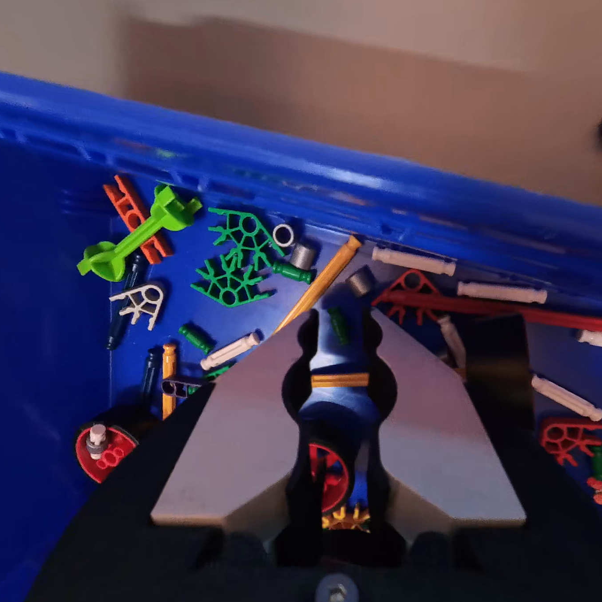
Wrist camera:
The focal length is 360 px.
camera-to-surface at (168, 93) distance (cm): 16.7
the surface at (58, 131) compared to the surface at (492, 27), nearer: surface at (58, 131)
distance from the surface at (492, 27) to the surface at (552, 322) (cm): 10.5
farther one between the surface at (575, 123) and the surface at (68, 80): surface at (68, 80)
the surface at (308, 303) observed depth (cm): 15.7
